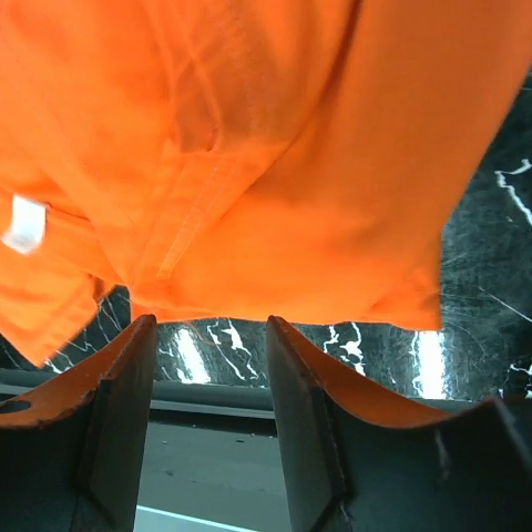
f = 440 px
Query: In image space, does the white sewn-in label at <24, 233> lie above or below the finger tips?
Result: Above.
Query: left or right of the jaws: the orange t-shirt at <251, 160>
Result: Right.
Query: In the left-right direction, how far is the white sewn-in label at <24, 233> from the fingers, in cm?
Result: Left: 10.1 cm.
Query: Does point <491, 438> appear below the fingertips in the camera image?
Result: Yes.
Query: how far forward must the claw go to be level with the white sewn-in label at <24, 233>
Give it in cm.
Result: 8.5 cm.
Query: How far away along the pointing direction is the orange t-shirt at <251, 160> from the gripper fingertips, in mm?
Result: 46 mm.
